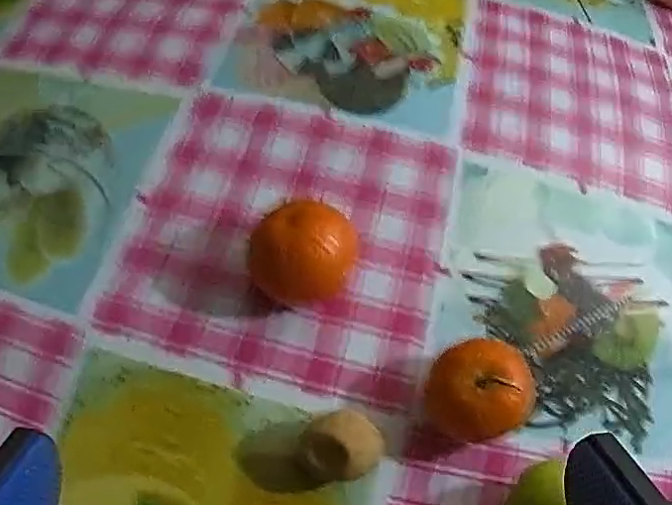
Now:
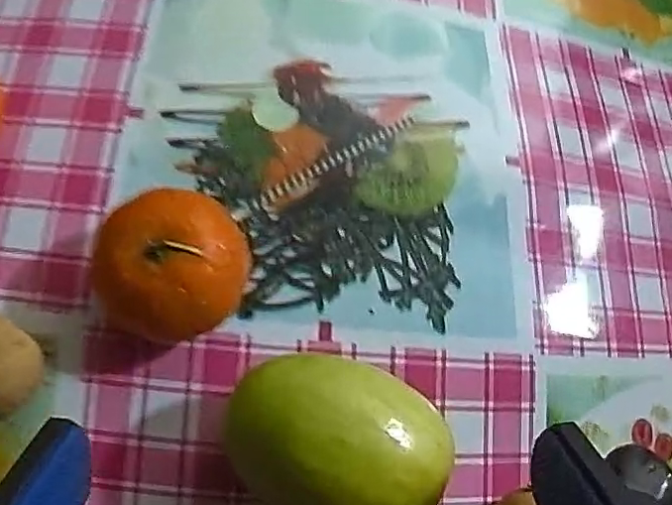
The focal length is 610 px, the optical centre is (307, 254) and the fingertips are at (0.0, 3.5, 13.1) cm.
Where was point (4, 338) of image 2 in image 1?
[365, 429]
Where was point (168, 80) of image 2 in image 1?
[466, 248]
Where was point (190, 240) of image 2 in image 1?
[509, 377]
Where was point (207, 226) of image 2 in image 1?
[515, 368]
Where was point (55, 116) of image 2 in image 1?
[381, 263]
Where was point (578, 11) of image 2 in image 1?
out of view
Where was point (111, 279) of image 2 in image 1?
[447, 397]
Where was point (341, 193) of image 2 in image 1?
[582, 349]
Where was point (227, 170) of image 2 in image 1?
[508, 324]
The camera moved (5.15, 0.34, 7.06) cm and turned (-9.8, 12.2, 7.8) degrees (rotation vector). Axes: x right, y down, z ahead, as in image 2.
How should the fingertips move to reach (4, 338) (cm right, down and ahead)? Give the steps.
Same point in image 1: (365, 429)
Lens distortion: too large to triangulate
Depth ≈ 12.6 cm
Right of the camera ≈ -6.9 cm
Down from the camera ≈ 1.9 cm
From the fingertips = (right, down, depth) - fingertips = (-6.9, 1.9, 12.6) - (0.0, 3.5, 13.1) = (-6.9, -1.6, -0.5) cm
Would closing now pinch that exact spot? no
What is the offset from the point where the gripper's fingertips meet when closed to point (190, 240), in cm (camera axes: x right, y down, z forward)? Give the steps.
Same point in image 1: (509, 377)
Lens distortion: too large to triangulate
Depth ≈ 13.1 cm
Right of the camera = (x - centre x) * depth / focal length = (190 - 307) * 13.1 / 610 = -2.5 cm
Down from the camera = (y - centre y) * depth / focal length = (240 - 254) * 13.1 / 610 = -0.3 cm
From the fingertips = (right, down, depth) - fingertips = (-2.5, -0.3, 13.1) - (0.0, 3.5, 13.1) = (-2.5, -3.8, 0.0) cm
Would closing now pinch that exact spot? no
